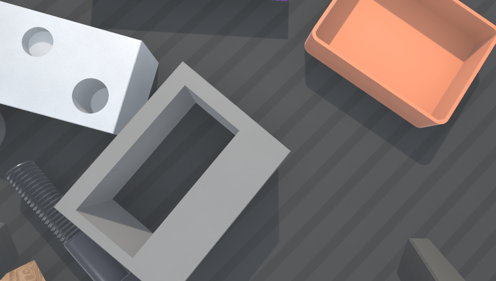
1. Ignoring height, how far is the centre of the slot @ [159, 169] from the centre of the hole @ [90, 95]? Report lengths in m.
0.07
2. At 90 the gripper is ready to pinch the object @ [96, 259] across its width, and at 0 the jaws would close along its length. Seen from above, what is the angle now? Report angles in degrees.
46
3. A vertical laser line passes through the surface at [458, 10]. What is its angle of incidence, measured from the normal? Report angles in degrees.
90
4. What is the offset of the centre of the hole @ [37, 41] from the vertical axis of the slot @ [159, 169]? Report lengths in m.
0.12
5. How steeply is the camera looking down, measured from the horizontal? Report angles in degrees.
85
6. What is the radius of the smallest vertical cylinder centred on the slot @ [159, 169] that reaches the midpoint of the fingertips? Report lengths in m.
0.04
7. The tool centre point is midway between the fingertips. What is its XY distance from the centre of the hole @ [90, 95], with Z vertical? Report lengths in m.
0.11
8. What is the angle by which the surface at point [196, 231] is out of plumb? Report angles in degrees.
90
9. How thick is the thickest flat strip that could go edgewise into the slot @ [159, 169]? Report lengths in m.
0.04
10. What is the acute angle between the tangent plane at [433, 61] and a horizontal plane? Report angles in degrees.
0
